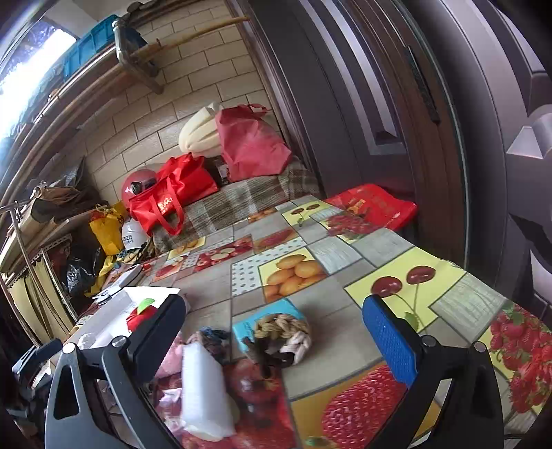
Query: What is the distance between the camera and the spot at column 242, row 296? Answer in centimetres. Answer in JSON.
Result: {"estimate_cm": 33.5}
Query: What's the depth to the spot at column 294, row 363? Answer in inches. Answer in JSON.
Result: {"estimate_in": 6.8}
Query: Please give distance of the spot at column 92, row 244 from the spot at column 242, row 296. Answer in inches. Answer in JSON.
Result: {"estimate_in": 48.0}
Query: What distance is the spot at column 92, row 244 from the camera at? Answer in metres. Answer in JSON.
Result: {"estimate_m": 0.952}
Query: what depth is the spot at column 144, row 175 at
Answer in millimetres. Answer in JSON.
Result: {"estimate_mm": 905}
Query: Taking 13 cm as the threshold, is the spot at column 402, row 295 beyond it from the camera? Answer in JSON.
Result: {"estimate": true}
